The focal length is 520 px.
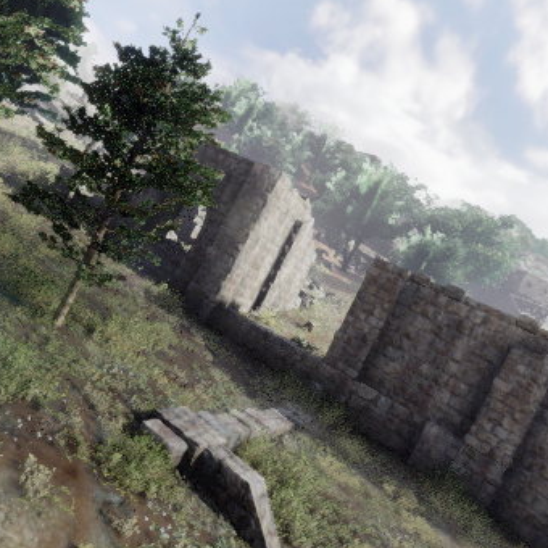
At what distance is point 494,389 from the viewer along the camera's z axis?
57.8ft

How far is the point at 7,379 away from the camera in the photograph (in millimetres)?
8254

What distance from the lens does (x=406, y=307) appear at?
19323mm

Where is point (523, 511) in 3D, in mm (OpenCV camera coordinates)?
(7213, 7002, 17187)

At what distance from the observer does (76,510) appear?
23.8 feet

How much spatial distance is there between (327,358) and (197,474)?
9999mm

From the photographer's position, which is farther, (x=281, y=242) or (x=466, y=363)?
(x=281, y=242)

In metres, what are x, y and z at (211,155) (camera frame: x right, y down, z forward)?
(-2.81, -5.24, 22.22)

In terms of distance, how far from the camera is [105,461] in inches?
339

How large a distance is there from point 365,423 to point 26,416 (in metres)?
13.1

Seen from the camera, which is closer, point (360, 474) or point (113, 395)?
point (113, 395)

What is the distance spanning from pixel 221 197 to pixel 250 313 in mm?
6551

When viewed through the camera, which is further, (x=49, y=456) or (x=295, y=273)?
(x=295, y=273)

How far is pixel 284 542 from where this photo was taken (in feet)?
35.0

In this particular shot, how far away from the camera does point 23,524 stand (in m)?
6.46

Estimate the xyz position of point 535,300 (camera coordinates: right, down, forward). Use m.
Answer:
(34.87, 3.27, 76.92)

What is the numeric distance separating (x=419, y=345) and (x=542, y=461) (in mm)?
4643

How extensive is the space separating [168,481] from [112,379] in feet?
10.5

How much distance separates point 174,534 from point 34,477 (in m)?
2.48

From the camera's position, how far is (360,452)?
1677 centimetres

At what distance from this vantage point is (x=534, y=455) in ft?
56.8

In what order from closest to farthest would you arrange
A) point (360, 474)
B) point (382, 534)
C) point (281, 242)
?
point (382, 534) → point (360, 474) → point (281, 242)

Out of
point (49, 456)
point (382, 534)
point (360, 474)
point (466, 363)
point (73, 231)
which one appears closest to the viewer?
point (49, 456)
